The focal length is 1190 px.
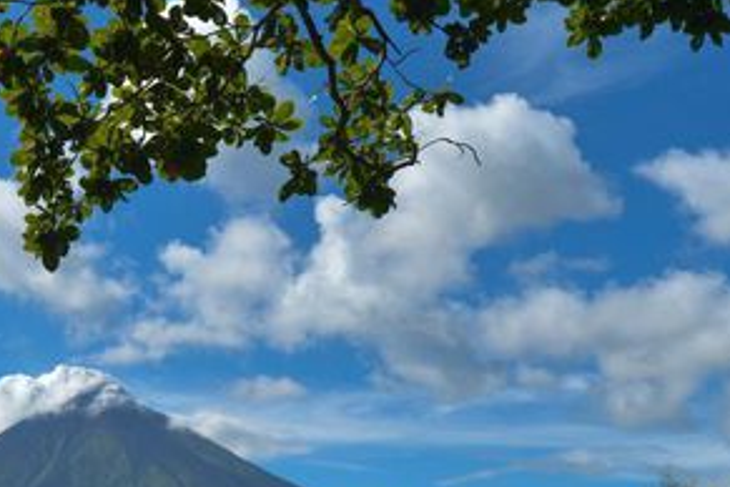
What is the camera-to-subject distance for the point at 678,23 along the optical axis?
7.23 meters

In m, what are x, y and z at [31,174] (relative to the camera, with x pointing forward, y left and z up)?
(7.34, 2.12, 0.44)

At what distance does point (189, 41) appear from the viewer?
7295 millimetres

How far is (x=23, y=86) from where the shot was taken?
22.6ft

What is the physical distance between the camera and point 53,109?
7162mm

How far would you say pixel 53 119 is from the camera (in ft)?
23.6

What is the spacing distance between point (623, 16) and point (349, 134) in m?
1.92

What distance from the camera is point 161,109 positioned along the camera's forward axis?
24.8 ft

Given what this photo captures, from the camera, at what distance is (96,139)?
24.4 feet

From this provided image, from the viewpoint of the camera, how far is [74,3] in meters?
6.73

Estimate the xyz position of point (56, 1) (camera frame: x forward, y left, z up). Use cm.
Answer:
(668, 179, 141)

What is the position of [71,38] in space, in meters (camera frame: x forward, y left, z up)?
(6.75, 1.72, 1.20)

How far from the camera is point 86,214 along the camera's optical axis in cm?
767

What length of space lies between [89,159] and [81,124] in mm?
320
